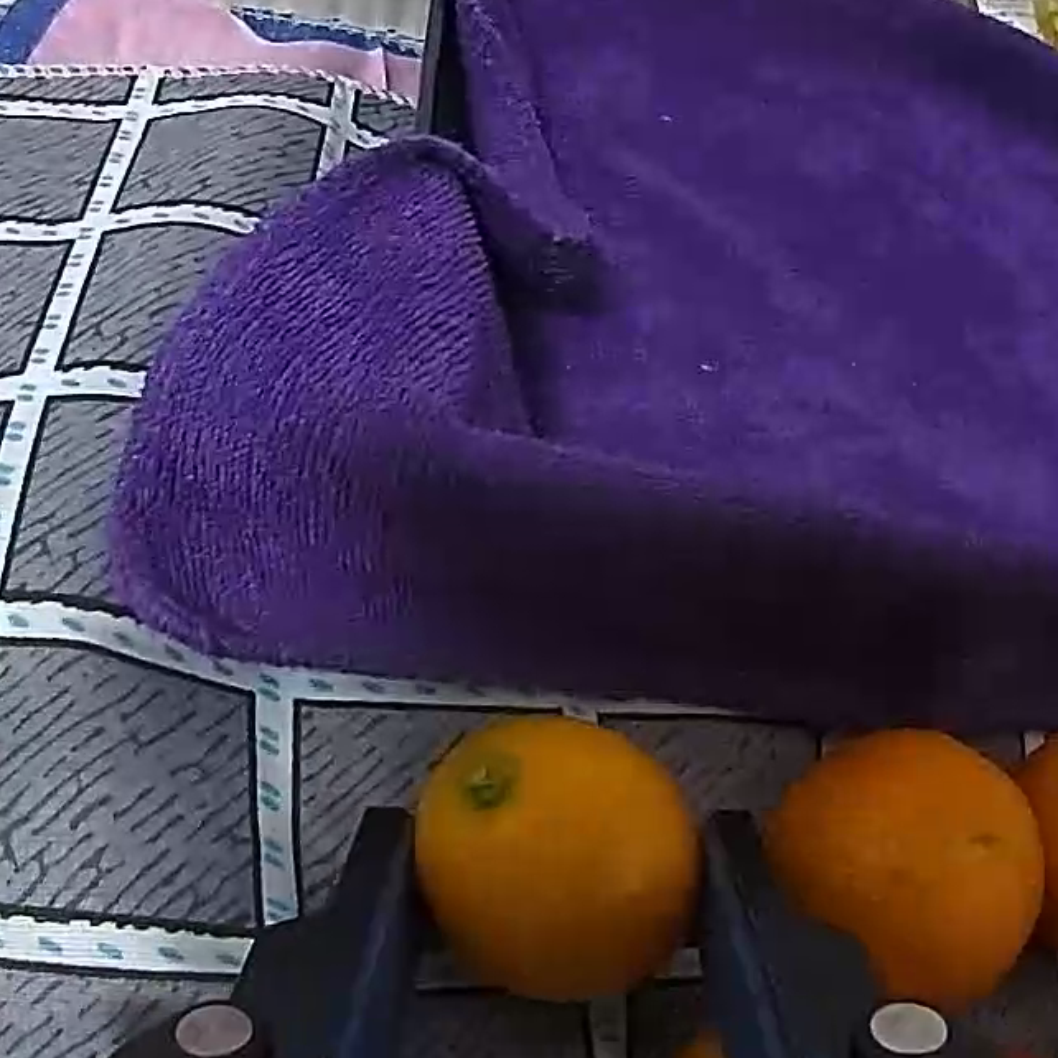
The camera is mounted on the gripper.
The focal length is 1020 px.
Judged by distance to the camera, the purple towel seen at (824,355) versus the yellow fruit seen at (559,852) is farther.
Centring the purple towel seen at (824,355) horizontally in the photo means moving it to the left.
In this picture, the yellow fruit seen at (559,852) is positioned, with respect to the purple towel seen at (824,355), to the left.
